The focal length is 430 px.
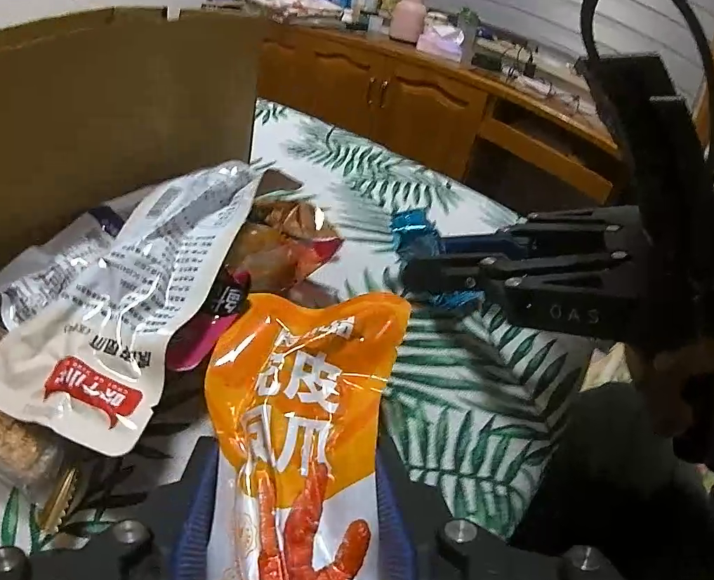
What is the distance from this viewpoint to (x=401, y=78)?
4.405 feet

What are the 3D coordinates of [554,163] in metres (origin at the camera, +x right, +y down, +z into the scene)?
(0.580, -0.373, 1.126)

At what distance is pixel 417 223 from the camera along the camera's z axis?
0.769 feet

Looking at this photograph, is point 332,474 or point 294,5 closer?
point 332,474

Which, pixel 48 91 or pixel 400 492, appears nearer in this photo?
pixel 400 492

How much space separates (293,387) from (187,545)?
0.062m

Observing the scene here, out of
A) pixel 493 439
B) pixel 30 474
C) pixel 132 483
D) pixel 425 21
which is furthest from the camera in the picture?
pixel 425 21

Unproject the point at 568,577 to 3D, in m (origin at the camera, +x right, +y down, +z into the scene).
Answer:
(0.043, 0.053, 0.062)

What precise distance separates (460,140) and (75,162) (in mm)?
1302

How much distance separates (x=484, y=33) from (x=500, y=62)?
6.36 inches

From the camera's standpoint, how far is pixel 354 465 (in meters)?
0.114

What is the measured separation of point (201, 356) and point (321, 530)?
80 millimetres

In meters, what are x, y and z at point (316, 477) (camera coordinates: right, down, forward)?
(-0.010, 0.051, 0.110)

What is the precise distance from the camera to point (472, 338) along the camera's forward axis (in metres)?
0.228

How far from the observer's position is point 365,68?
1.411 m

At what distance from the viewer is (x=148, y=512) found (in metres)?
0.075

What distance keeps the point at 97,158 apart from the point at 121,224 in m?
0.044

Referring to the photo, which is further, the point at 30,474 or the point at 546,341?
the point at 546,341

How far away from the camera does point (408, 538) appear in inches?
2.97

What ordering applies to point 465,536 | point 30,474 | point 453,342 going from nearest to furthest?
1. point 465,536
2. point 30,474
3. point 453,342

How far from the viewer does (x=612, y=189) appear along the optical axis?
1.041 m

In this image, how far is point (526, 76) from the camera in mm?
1344

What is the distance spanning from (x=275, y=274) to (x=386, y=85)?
55.35 inches
